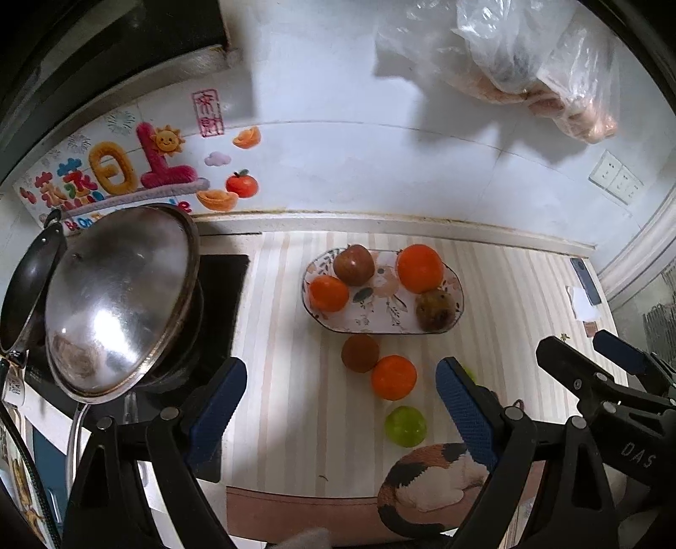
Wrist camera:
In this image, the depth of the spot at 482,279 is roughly 47.2 cm.
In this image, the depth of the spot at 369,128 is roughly 32.5 cm.
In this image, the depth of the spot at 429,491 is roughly 27.6 cm.
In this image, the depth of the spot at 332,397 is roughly 35.1 cm.
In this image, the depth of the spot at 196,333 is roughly 33.0 cm.
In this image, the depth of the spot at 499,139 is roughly 31.2 cm.
